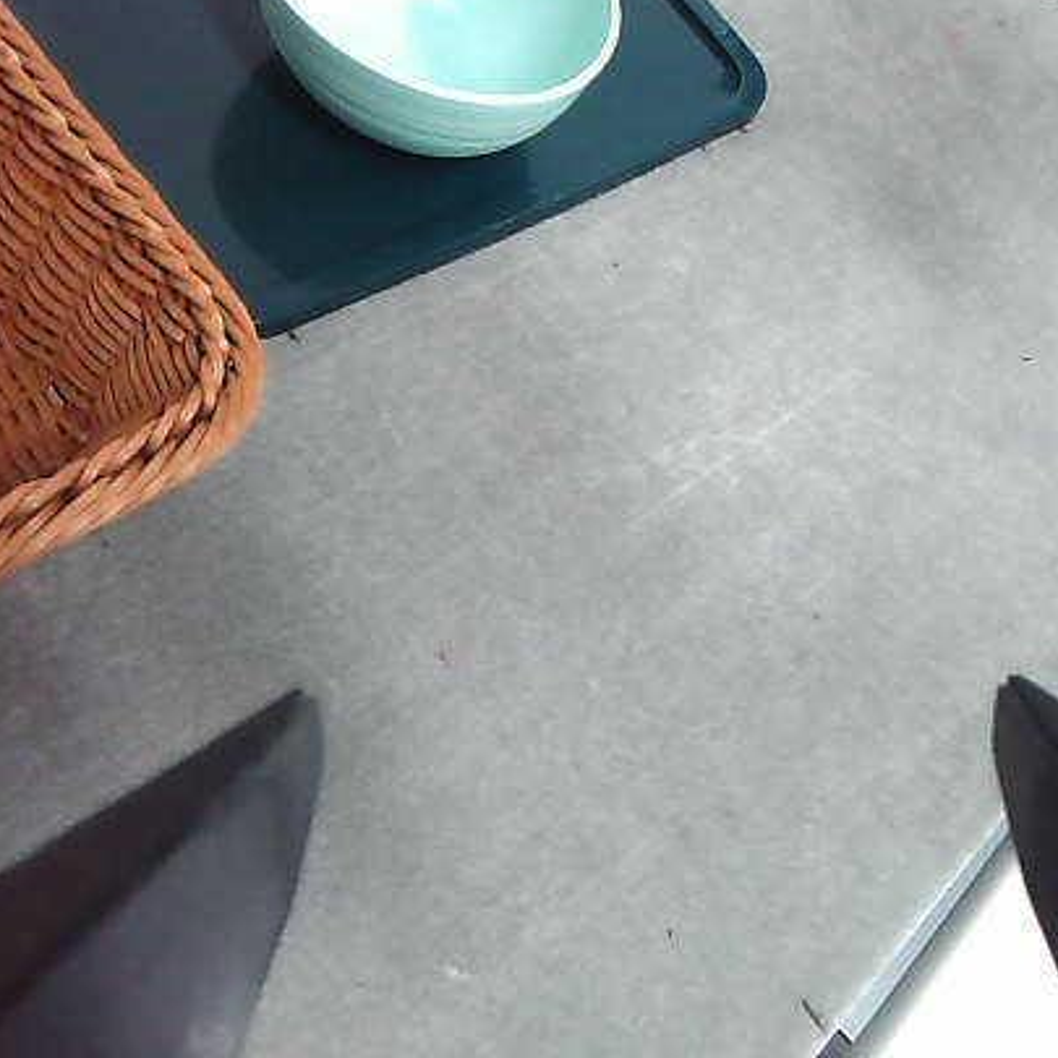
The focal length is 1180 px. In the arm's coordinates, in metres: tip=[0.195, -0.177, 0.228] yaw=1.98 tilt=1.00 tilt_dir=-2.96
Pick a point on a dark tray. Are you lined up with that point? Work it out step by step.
Dark tray: pixel (314, 215)
Spot straight below the gripper: (382, 1029)
Error right in the image ≈ -0.056 m
Error up in the image ≈ 0.231 m
Image right, in the arm's axes = (cos(yaw), sin(yaw)) = (cos(1.98), sin(1.98)) = (-0.398, 0.917)
Image up, in the arm's axes = (-sin(yaw), cos(yaw)) = (-0.917, -0.398)
Move = error right · image right + error up · image up = -0.056 · (-0.398, 0.917) + 0.231 · (-0.917, -0.398) = (-0.190, -0.143) m
New position = tip + move = (0.195, -0.177) + (-0.190, -0.143) = (0.005, -0.320) m
Distance to move = √((-0.190)² + (-0.143)²) = 0.238 m
Lined up (within 0.02 m)? 0.238 ≥ 0.02, so no
